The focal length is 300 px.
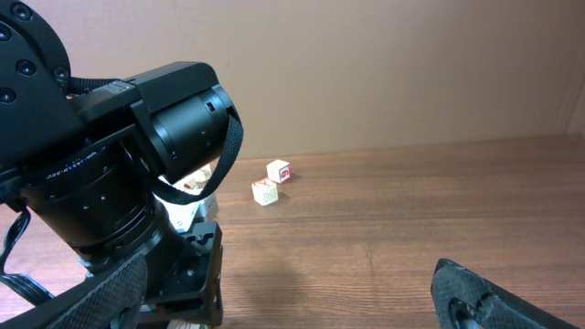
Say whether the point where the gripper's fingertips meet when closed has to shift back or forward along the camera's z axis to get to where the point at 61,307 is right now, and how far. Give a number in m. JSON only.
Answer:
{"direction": "back", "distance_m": 0.033}

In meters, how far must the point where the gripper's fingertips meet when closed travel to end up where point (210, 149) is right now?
0.118

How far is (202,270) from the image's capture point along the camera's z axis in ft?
0.666

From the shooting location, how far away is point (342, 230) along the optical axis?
1.289 ft

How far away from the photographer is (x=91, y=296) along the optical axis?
0.228ft

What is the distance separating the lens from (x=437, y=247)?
34.7 cm

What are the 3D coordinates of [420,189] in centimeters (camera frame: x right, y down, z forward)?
(20.5, 4.1, 46.1)

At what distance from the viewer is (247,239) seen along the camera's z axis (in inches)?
15.71

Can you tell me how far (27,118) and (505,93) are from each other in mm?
691

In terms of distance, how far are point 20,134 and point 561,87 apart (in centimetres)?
76.7

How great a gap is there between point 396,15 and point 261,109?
0.296m

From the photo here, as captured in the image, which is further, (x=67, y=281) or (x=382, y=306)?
(x=67, y=281)

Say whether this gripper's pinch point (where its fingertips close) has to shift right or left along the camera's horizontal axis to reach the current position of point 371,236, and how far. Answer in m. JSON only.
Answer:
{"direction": "right", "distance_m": 0.104}

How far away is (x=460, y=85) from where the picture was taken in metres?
0.559

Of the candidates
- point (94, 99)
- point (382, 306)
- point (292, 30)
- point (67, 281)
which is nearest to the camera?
point (94, 99)

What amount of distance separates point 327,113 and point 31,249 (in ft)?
1.754

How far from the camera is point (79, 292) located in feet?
0.223

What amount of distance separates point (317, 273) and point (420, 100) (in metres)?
0.413

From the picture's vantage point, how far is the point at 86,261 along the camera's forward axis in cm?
17.8

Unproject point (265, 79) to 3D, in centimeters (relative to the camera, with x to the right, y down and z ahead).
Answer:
(-4.7, -16.1, 57.2)

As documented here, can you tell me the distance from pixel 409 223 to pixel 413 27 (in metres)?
0.349

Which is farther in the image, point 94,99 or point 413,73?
point 413,73

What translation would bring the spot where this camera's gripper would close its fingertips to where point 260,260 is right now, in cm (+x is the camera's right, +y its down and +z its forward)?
(-3.5, 8.4, 26.5)

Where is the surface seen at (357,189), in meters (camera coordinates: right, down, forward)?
(0.110, 0.042, 0.481)

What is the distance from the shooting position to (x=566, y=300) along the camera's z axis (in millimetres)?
271

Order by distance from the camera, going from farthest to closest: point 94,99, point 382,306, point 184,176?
point 382,306
point 184,176
point 94,99
